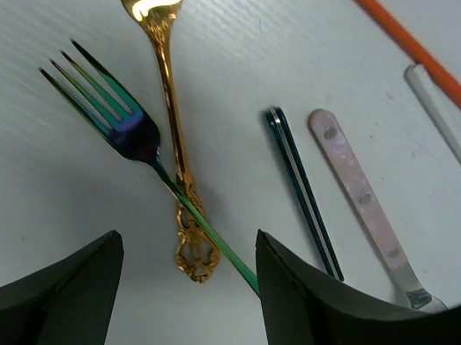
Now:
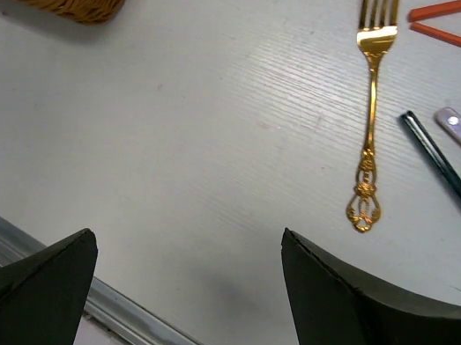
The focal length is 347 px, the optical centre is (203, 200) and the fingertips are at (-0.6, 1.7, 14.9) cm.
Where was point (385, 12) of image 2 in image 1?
out of view
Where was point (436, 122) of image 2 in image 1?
[309, 130]
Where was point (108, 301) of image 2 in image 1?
out of view
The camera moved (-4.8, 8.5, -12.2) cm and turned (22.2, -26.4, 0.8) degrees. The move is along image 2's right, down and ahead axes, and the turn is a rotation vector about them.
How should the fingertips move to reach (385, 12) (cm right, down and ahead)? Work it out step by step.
Match in image 1: out of view, so can't triangulate
Depth ≈ 26.2 cm
Right of the camera ≈ 14.0 cm
Down from the camera ≈ -14.5 cm
Offset = (right, down, depth) − fingertips = (14.0, -14.5, 26.2) − (-0.6, 1.7, 14.9) = (14.6, -16.2, 11.3) cm
Would the fingertips close on that exact spot? no
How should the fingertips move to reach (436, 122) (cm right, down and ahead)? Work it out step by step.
Match in image 1: (309, 130)
Lens distortion: small
Corrected for the turn = (309, 130) rotated by (-22.2, 26.4, -0.8) degrees = (531, 265)
Shift in y = 265 − 122 = 143 px
Pixels from centre = 265 − 200 = 65 px
Depth = (focal length × move down − pixels from centre × move ahead) / shift = (347 × 8.5 − 65 × (-12.2)) / 143 = (2949.5 − (-793)) / 143 = 3742.5 / 143 = 26.2 cm
Right of the camera ≈ 17.9 cm
Down from the camera ≈ -6.0 cm
Offset = (right, down, depth) − fingertips = (17.9, -6.0, 26.2) − (-0.6, 1.7, 14.9) = (18.5, -7.7, 11.3) cm
Would the fingertips close on that exact spot? no
